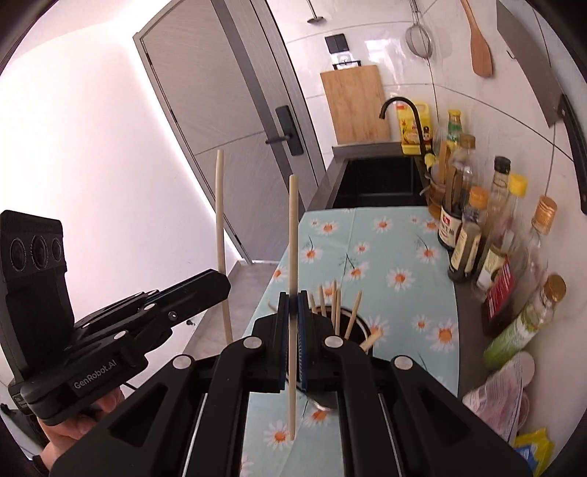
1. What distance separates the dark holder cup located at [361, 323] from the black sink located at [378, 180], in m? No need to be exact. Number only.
0.90
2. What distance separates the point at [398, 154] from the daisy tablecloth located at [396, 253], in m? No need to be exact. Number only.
0.61
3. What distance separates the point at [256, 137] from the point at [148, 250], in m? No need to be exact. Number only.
0.96
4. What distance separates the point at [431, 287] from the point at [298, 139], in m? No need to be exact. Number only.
0.96
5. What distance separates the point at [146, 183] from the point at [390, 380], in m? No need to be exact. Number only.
1.54
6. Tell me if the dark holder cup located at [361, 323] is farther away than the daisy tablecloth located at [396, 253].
no
